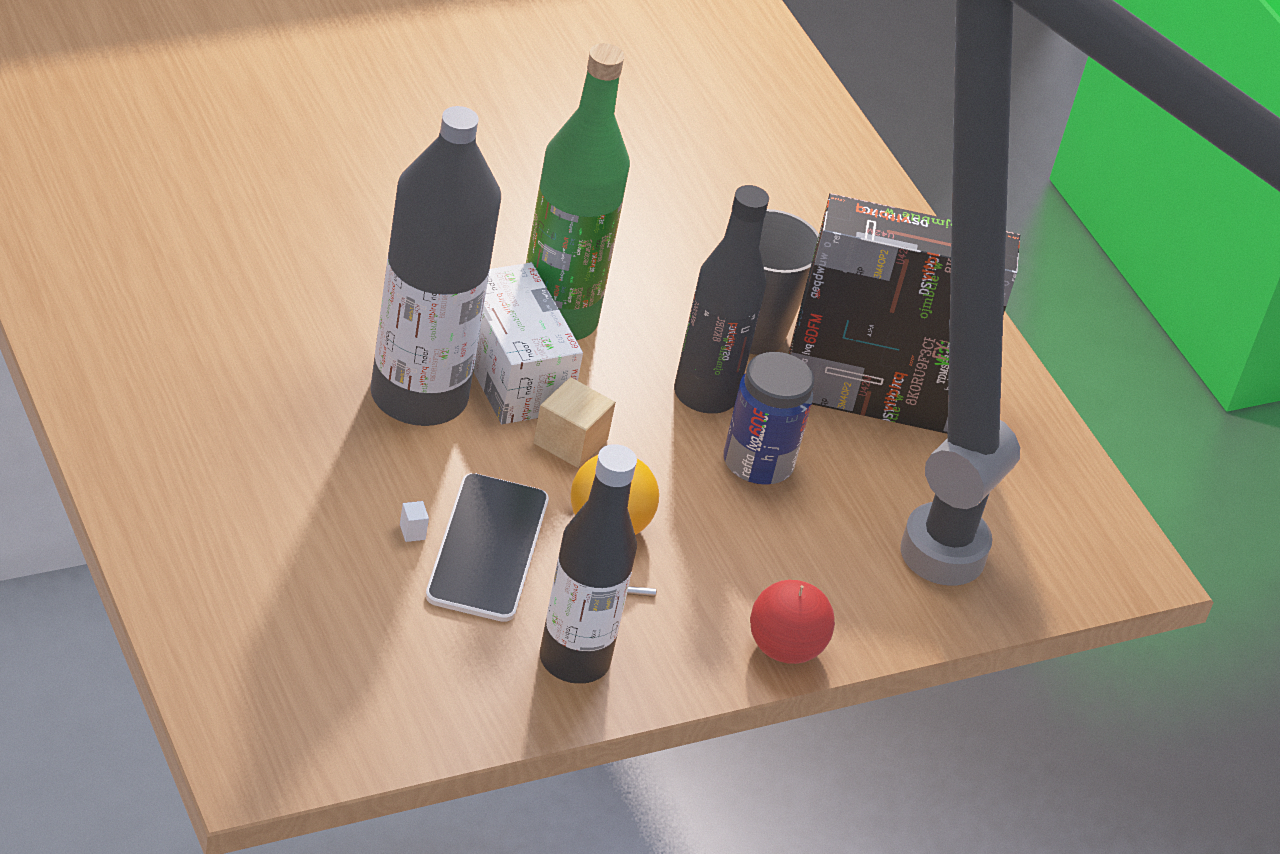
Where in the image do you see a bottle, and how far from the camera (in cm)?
[592, 575], 244.6 cm

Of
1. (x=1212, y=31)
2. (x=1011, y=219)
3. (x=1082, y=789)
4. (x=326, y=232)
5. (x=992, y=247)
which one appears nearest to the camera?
(x=992, y=247)

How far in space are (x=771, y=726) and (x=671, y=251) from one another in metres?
0.969

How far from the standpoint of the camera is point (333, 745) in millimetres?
2446

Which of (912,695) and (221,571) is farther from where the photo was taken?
(912,695)

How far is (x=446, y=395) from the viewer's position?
2706 mm

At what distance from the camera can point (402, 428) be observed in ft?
8.915

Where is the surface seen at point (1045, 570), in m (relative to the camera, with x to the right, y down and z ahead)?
(0.356, 0.126, 2.715)

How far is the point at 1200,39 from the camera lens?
419.9 cm

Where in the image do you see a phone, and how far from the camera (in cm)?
(487, 547), 261.8 cm

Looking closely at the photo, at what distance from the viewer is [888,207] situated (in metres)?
2.723

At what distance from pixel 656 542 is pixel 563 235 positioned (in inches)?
11.55

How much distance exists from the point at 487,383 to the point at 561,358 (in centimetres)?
8.3

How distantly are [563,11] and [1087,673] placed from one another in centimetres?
120.3

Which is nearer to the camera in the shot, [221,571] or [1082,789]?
[221,571]

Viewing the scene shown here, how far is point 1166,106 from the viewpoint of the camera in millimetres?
2312

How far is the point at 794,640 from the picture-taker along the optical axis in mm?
2545

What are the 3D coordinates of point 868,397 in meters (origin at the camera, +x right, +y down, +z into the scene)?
(0.207, -0.027, 2.807)

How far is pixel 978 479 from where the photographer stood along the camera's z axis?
2590mm
